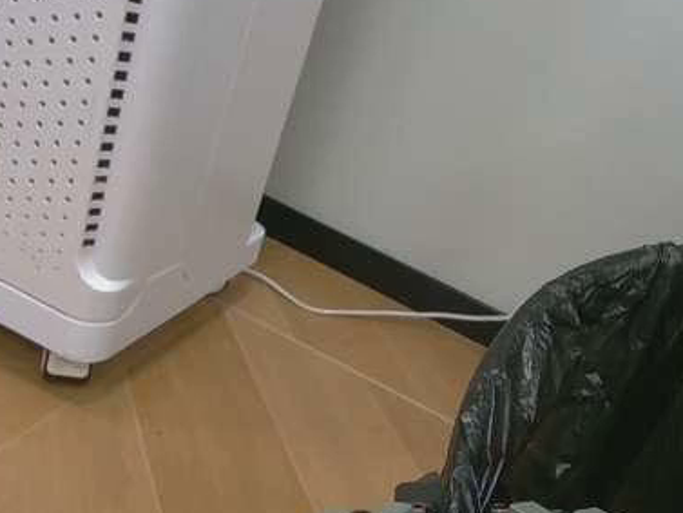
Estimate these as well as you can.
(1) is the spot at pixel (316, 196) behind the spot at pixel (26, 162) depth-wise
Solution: Yes.
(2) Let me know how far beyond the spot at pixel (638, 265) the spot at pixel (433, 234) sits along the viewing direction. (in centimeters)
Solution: ~80.6 centimeters.
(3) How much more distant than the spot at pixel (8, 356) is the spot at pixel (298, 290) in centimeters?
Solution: ~30.7 centimeters.
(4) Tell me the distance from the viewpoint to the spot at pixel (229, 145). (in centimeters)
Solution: ~70.2 centimeters.
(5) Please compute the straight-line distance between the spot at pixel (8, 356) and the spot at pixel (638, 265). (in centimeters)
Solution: ~63.6 centimeters.
